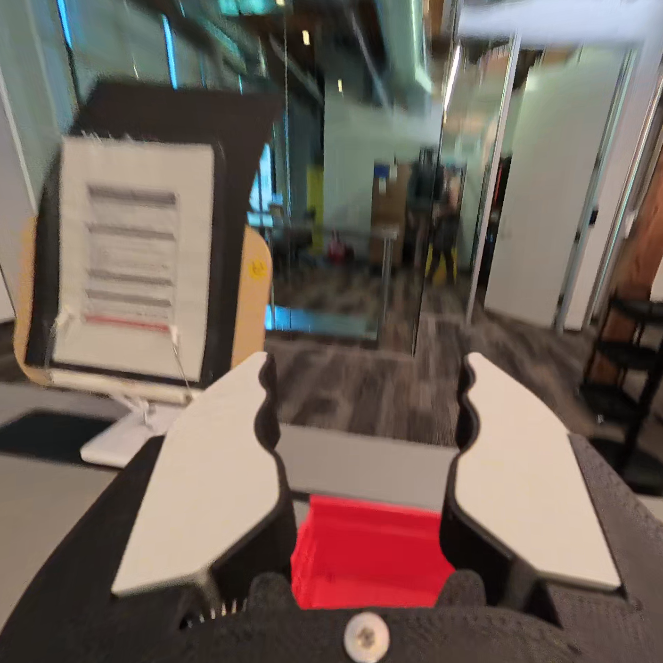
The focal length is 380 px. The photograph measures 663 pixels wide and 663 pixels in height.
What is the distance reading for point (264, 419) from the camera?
0.320ft

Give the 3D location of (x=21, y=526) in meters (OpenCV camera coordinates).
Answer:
(-0.361, 0.236, 0.469)

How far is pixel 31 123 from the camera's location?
125.42 inches

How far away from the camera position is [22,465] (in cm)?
57.6

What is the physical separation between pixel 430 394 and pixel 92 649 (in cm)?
244.0

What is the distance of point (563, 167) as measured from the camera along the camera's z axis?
363.0cm

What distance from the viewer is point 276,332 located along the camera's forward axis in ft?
11.207

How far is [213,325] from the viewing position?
0.510m

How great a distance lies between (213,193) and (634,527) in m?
0.527

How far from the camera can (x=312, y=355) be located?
2.942 m

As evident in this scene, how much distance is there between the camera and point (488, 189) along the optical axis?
355.7 centimetres

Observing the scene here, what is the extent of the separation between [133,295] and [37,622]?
0.528m

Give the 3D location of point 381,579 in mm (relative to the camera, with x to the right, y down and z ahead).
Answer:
(56, 269, 376)

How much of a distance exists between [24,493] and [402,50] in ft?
19.274

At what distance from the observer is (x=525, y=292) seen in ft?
13.426

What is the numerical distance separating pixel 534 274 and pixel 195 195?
4.228 metres

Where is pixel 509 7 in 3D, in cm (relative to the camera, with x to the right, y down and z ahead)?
(144.6, -252.1, 317.7)
